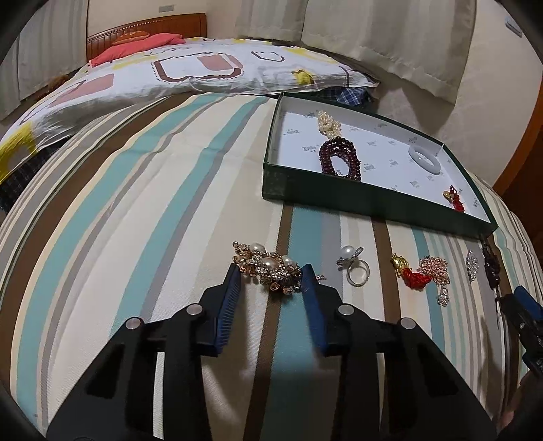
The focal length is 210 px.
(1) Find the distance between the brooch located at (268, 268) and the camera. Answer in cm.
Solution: It's 12 centimetres away.
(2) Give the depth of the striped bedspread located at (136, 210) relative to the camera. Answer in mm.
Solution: About 148 millimetres.
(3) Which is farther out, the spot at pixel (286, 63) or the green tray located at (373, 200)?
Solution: The farther one is the spot at pixel (286, 63).
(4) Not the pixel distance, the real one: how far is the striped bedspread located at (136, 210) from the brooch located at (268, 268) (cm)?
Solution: Somewhere around 12 centimetres.
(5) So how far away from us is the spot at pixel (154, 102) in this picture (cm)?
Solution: 32 centimetres from the camera.
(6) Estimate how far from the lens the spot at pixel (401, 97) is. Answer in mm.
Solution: The spot at pixel (401, 97) sits about 693 millimetres away.
